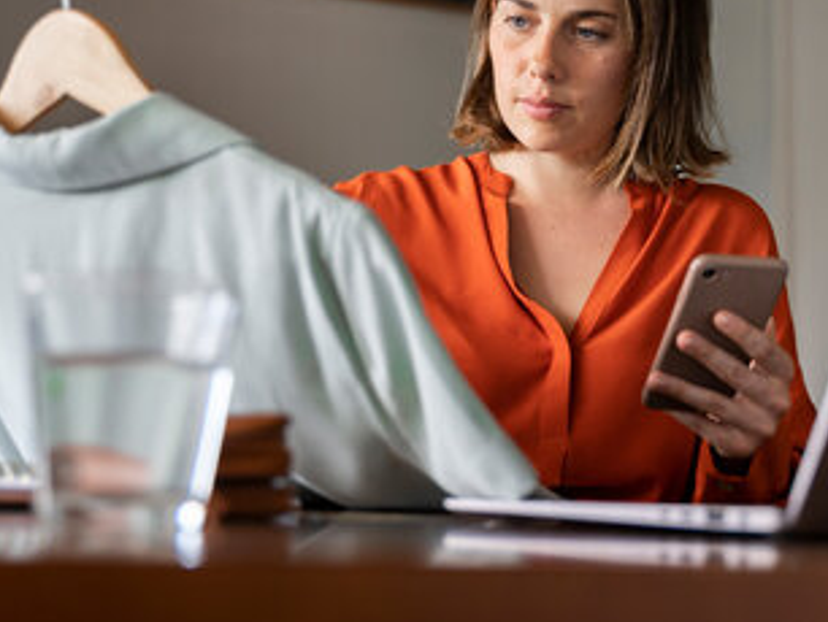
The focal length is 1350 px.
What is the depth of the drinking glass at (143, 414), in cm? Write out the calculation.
Edge pixels: (134, 271), (134, 528)
True size: about 10.0 cm
Size in the image = 528 - 271 = 257 px
Distance = focal length * true size / size in the image = 1350 * 10.0 / 257 = 52.5 cm
